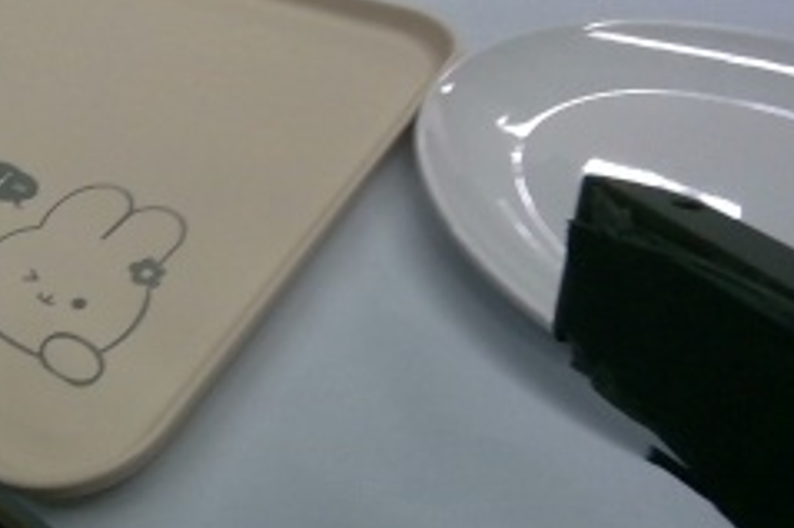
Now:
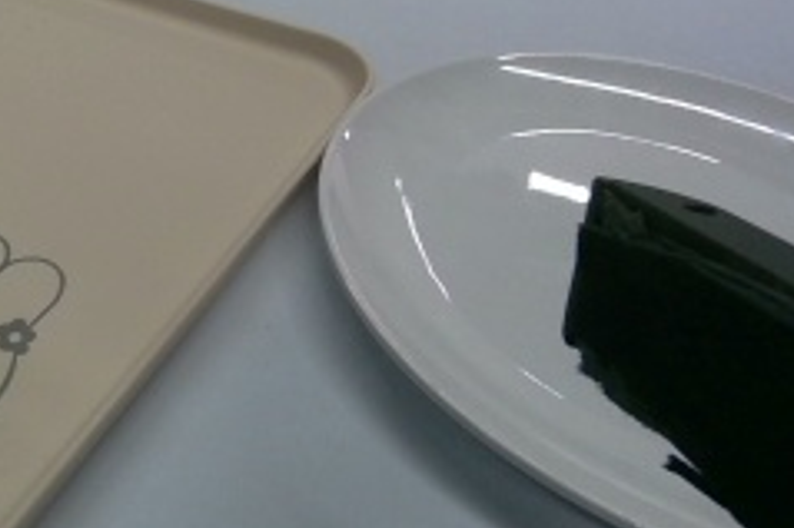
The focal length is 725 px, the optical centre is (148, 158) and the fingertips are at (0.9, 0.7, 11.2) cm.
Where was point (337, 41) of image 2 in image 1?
[420, 13]
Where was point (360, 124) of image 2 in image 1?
[456, 85]
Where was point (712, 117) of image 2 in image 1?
out of view
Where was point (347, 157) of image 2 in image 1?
[446, 116]
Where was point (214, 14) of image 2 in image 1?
out of view
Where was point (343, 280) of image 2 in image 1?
[449, 225]
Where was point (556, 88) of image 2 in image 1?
[645, 52]
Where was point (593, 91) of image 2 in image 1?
[682, 55]
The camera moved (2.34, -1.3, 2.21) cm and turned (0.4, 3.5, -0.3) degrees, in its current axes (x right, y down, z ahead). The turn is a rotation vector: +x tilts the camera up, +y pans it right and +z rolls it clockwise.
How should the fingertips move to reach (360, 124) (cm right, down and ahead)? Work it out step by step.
Match in image 1: (456, 85)
Lens distortion: small
Corrected for the turn = (456, 85) rotated by (-0.4, -3.5, 0.3) degrees = (405, 93)
Shift in x = 405 - 360 = 45 px
Pixels from centre = 405 - 148 = 257 px
Depth = (focal length * move right - pixels from centre * move ahead) / shift = (725 * 2.34 - 257 * 2.21) / 45 = (1696.5 - 567.97) / 45 = 1128.53 / 45 = 25.1 cm
Right of the camera = (x - centre x) * depth / focal length = (360 - 148) * 25.1 / 725 = 7.3 cm
Down from the camera = (y - centre y) * depth / focal length = (124 - 158) * 25.1 / 725 = -1.2 cm
Offset = (right, down, depth) - fingertips = (7.3, -1.2, 25.1) - (0.9, 0.7, 11.2) = (6.4, -1.9, 13.9) cm
Would closing now pinch that exact spot? no
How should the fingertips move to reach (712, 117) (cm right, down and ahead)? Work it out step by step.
Match in image 1: out of view, so can't triangulate
Depth by eye ~ 26.8 cm
Right of the camera ~ 21.1 cm
Down from the camera ~ -1.5 cm
Offset = (right, down, depth) - fingertips = (21.1, -1.5, 26.8) - (0.9, 0.7, 11.2) = (20.2, -2.2, 15.6) cm
Would closing now pinch that exact spot? no
